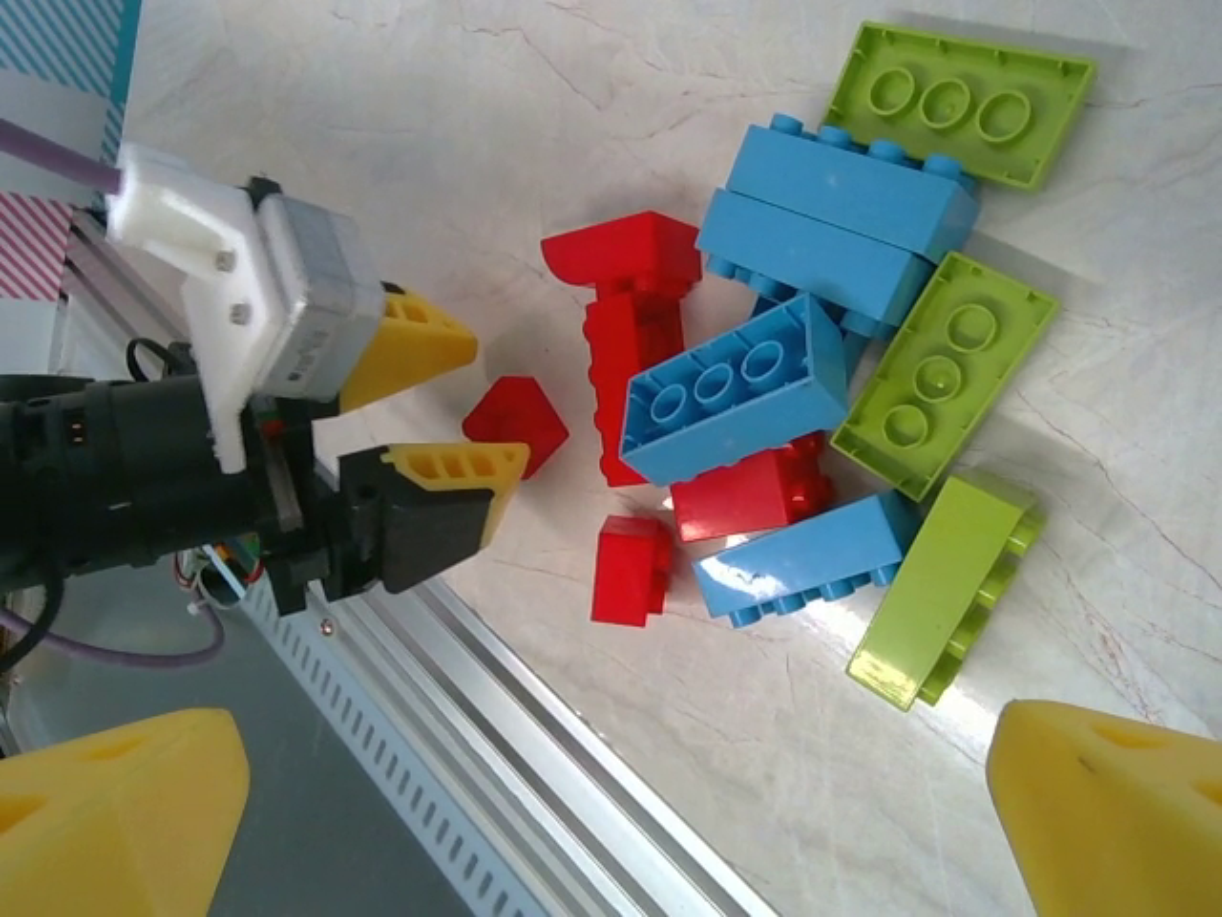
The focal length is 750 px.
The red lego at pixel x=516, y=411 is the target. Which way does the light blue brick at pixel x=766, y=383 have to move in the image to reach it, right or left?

left

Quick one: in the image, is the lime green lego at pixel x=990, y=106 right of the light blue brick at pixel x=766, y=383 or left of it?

right

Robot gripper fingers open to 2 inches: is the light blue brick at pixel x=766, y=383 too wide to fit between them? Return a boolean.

false

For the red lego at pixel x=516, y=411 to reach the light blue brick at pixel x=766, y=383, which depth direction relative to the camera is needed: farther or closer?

closer

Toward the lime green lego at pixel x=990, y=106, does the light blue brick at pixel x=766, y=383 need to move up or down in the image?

up

